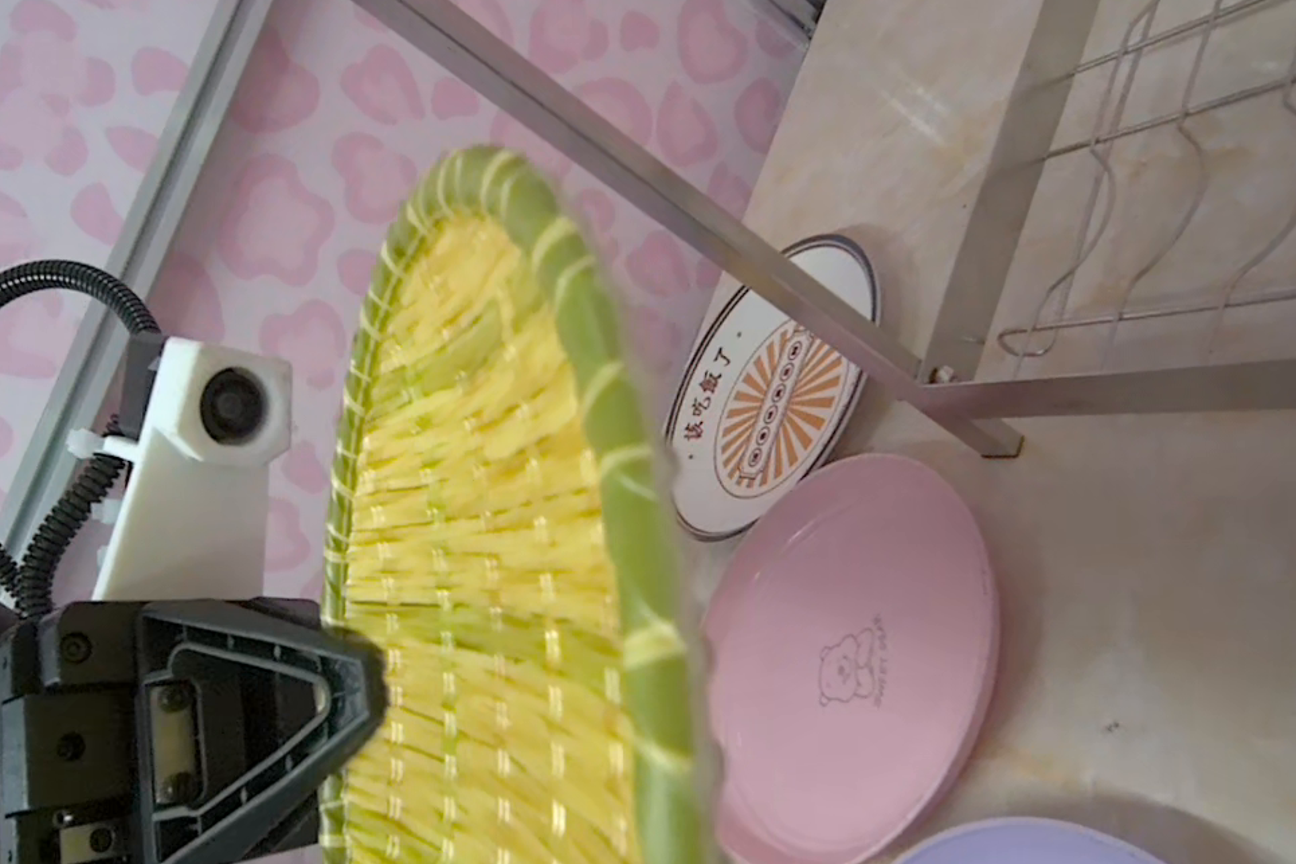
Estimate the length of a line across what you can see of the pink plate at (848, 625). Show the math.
Physical size ≈ 18.9 cm
Edge pixels: (842, 462), (863, 857)
Size in pixels = √((863 - 842)² + (857 - 462)²) = 396 px
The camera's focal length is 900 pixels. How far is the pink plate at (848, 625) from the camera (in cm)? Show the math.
Distance from the camera = focal length × physical size / size in pixels = 900 × 18.9 / 396 = 43.0 cm
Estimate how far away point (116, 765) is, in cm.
23.7
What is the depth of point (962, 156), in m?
0.525
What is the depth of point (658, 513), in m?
0.076
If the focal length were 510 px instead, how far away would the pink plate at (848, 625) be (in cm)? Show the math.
Distance from the camera = focal length × physical size / size in pixels = 510 × 18.9 / 396 = 24.3 cm
